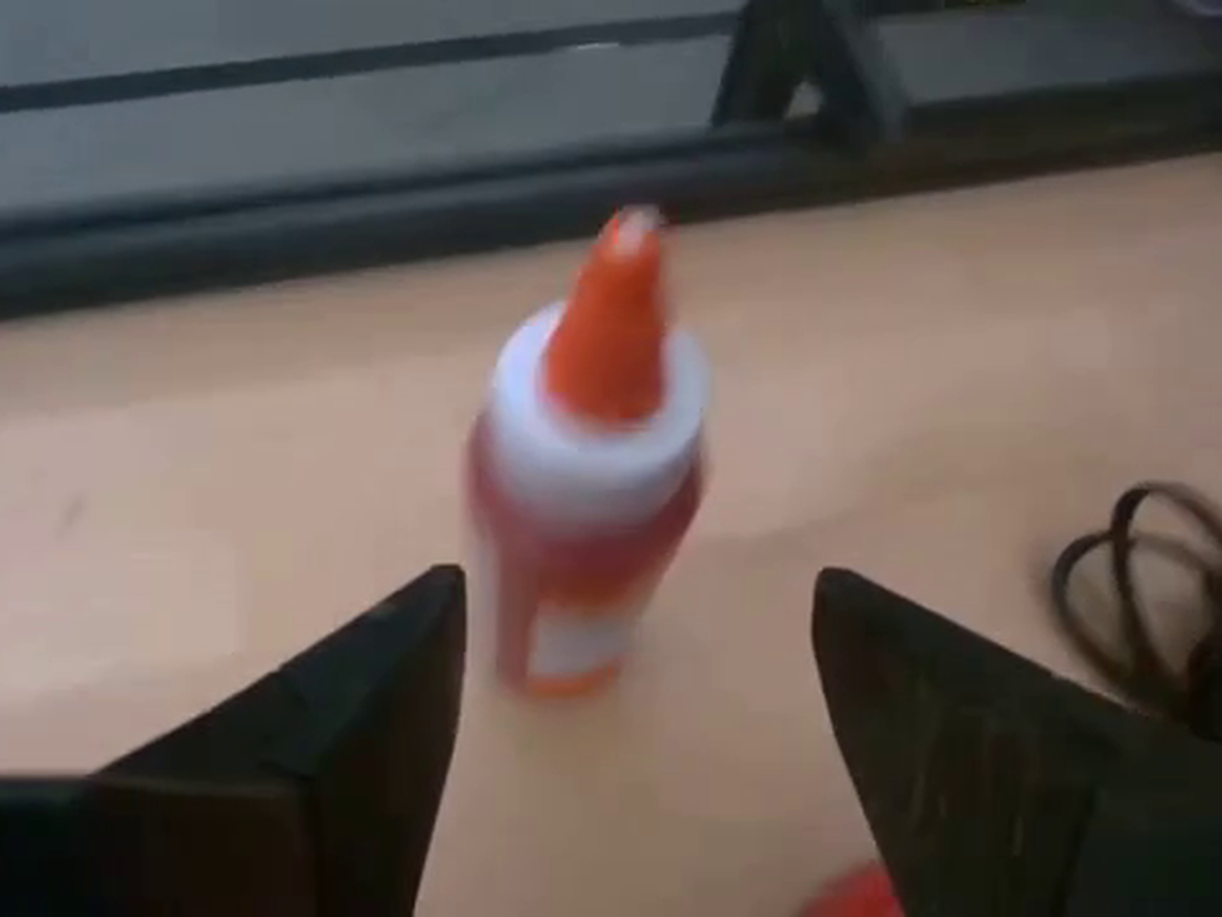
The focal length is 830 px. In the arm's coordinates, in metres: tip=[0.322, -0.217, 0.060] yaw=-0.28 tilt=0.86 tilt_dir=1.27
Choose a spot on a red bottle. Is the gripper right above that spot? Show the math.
Red bottle: at (591, 472)
Where the gripper would land: (616, 714)
Error right in the picture ≈ -0.008 m
Error up in the picture ≈ 0.010 m
Picture right, in the arm's axes = (cos(yaw), sin(yaw)) = (cos(-0.28), sin(-0.28)) = (0.961, -0.276)
Picture up, in the arm's axes = (-sin(yaw), cos(yaw)) = (0.276, 0.961)
Move = error right × picture right + error up × picture up = -0.008 × (0.961, -0.276) + 0.010 × (0.276, 0.961) = (-0.005, 0.012) m
Goal = tip + move = (0.322, -0.217) + (-0.005, 0.012) = (0.317, -0.205) m
Distance to move = √((-0.005)² + 0.012²) = 0.013 m
Lined up (within 0.02 m)? 0.013 < 0.02, so yes
